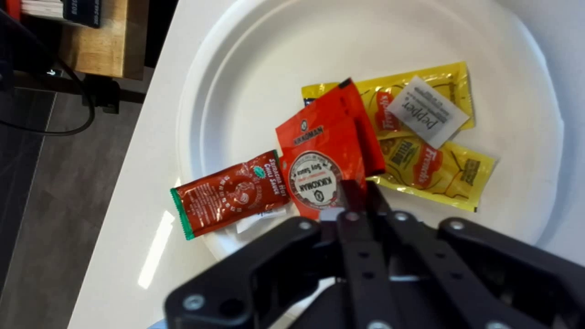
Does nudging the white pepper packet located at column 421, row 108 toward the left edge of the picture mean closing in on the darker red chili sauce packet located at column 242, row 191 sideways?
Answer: yes
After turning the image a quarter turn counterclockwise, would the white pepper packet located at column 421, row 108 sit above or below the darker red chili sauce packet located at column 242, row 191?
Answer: above
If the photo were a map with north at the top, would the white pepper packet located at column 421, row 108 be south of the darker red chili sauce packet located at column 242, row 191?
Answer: no
